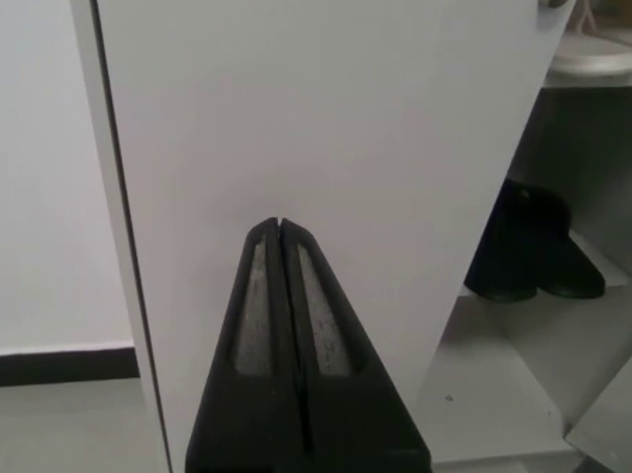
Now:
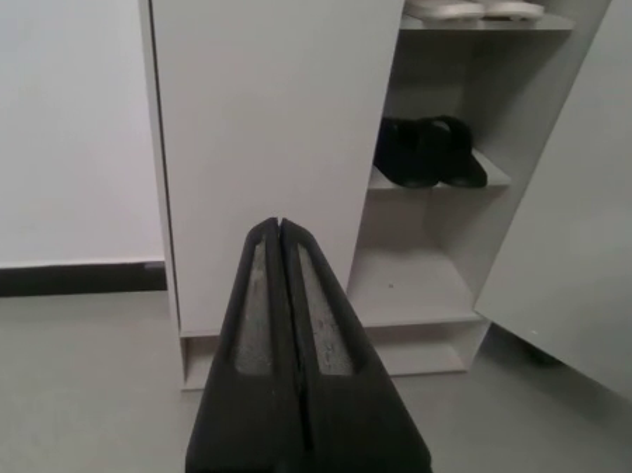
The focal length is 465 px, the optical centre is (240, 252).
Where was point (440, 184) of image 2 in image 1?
[539, 294]
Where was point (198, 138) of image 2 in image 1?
[188, 276]
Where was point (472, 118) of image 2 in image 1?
[567, 183]
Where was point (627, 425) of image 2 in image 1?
out of view
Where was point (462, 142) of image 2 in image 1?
[560, 222]
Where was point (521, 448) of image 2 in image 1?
out of view
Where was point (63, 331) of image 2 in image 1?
[25, 442]
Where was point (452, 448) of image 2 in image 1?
out of view
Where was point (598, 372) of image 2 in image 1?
out of view
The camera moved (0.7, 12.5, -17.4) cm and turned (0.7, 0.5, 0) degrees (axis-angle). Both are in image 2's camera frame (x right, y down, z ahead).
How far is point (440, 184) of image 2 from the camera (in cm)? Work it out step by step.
Same point in image 1: (539, 294)
Lens distortion: small
Corrected for the turn = (539, 294) rotated by (-0.7, -0.5, 0) degrees = (534, 299)
Shift in y = 299 − 184 = 115 px
Pixels from centre = 299 − 252 = 47 px
Depth = (focal length × move down − pixels from centre × move ahead) ÷ shift = (465 × 12.5 − 47 × (-17.4)) ÷ 115 = (5812.5 − (-817.8)) ÷ 115 = 6630.3 ÷ 115 = 57.7 cm
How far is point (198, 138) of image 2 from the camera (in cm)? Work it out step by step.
Same point in image 1: (188, 276)
Lens distortion: small
Corrected for the turn = (188, 276) rotated by (-0.7, -0.5, 0) degrees = (184, 282)
Shift in y = 282 − 138 = 144 px
Pixels from centre = 282 − 252 = 30 px
Depth = (focal length × move down − pixels from centre × move ahead) ÷ shift = (465 × 12.5 − 30 × (-17.4)) ÷ 144 = (5812.5 − (-522)) ÷ 144 = 6334.5 ÷ 144 = 44.0 cm
